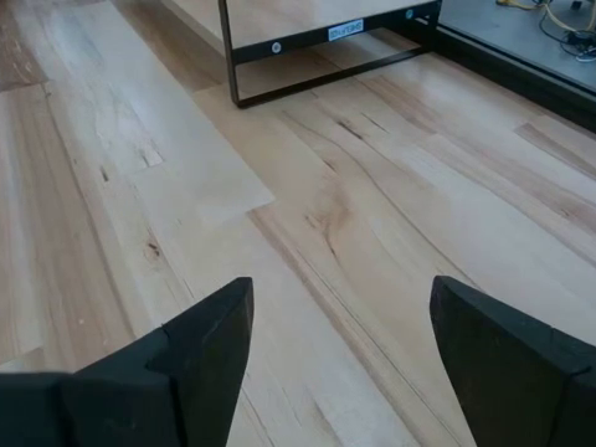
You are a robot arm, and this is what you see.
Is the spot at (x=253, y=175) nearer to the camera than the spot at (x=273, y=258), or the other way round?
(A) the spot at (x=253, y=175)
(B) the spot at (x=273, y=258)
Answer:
(B) the spot at (x=273, y=258)
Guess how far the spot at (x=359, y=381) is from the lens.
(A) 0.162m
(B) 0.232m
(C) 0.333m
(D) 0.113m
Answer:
(A) 0.162m
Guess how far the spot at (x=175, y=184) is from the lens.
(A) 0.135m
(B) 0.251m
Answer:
(B) 0.251m
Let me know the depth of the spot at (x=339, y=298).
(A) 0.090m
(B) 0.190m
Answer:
(B) 0.190m
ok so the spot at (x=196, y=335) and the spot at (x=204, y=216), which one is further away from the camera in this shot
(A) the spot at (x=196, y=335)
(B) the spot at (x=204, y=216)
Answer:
(B) the spot at (x=204, y=216)
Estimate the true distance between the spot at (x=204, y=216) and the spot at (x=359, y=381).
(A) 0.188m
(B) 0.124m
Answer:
(B) 0.124m
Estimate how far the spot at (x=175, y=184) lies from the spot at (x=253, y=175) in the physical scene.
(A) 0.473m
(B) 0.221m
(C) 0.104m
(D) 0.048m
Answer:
(D) 0.048m
